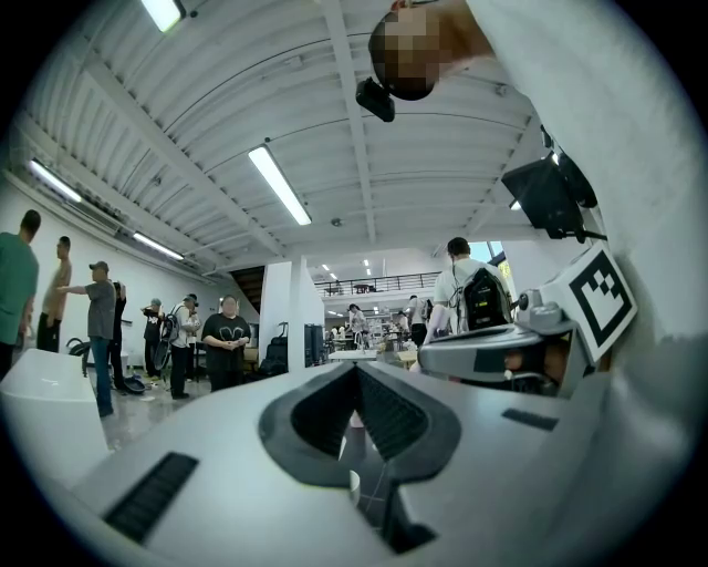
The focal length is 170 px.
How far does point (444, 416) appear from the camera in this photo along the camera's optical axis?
47 mm

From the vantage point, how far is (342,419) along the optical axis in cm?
8.4

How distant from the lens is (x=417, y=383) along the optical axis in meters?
0.07

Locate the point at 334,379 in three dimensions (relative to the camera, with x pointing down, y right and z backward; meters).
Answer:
(0.051, -0.010, -0.080)

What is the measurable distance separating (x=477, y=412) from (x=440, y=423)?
0.02 m

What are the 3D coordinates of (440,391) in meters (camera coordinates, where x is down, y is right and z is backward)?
(0.050, 0.039, -0.063)

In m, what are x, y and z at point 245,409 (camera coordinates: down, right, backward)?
(0.052, -0.044, -0.051)

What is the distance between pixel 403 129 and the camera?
46.63 inches

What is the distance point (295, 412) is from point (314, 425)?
0.061 ft

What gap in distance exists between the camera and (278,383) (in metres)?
0.07

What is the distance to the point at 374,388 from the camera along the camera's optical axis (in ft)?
0.26

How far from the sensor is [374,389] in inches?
3.10

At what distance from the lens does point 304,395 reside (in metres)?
0.06

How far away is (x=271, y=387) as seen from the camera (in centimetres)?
7.0
